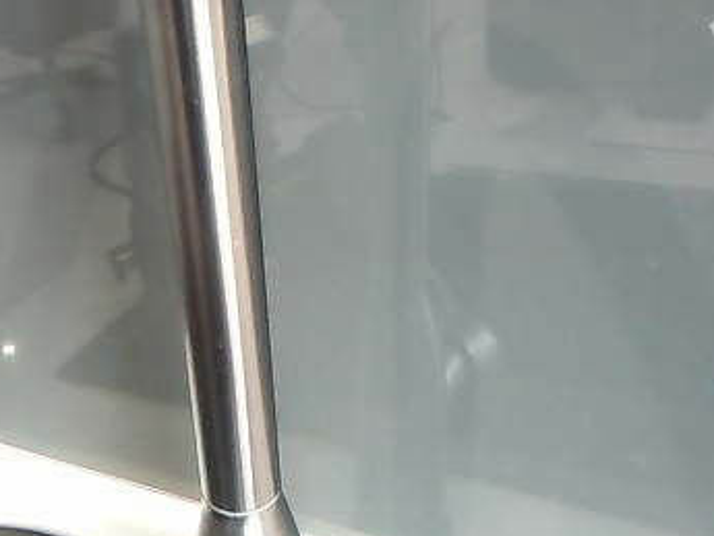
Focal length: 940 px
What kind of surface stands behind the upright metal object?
A glossy, reflective grey panel
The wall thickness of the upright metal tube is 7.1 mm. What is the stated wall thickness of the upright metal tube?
The stated wall thickness of the tube is 7.1 mm.
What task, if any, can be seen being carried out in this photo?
No task is evident
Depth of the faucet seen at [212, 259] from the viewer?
24.2 centimeters
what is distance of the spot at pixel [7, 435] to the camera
43.9 centimeters
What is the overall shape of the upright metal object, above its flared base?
A straight, slender cylinder
